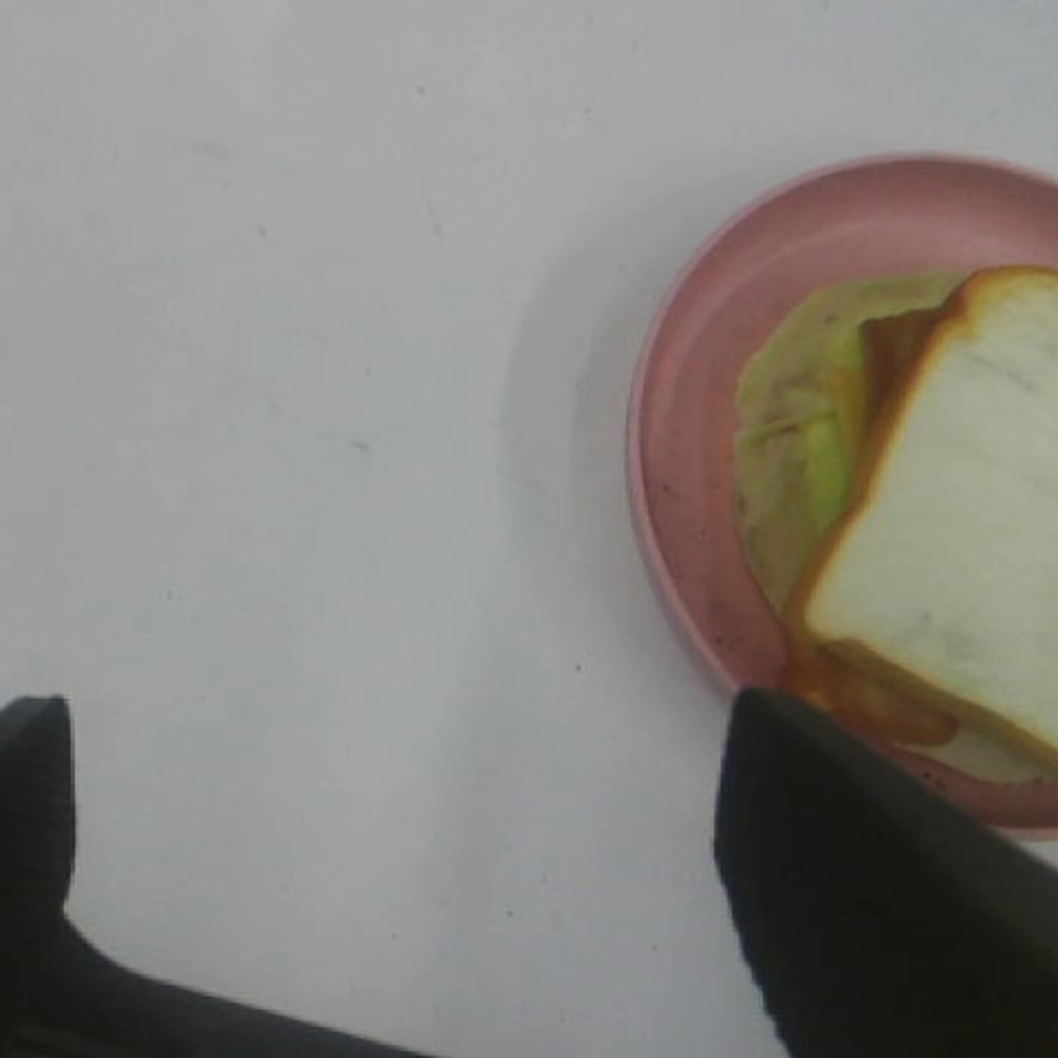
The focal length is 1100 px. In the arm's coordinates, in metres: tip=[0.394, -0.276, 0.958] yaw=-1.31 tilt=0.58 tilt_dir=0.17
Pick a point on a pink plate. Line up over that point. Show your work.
Pink plate: pixel (867, 219)
Going straight down, the gripper lands at: (336, 745)
Error right in the image ≈ 0.173 m
Error up in the image ≈ 0.169 m
Image right, in the arm's axes = (cos(yaw), sin(yaw)) = (cos(-1.31), sin(-1.31)) = (0.258, -0.966)
Image up, in the arm's axes = (-sin(yaw), cos(yaw)) = (0.966, 0.258)
Move = error right · image right + error up · image up = 0.173 · (0.258, -0.966) + 0.169 · (0.966, 0.258) = (0.208, -0.124) m
New position = tip + move = (0.394, -0.276) + (0.208, -0.124) = (0.602, -0.400) m
Length of the move = √(0.208² + (-0.124)²) = 0.242 m
Lined up to begin with (within 0.02 m)? 0.242 ≥ 0.02, so no
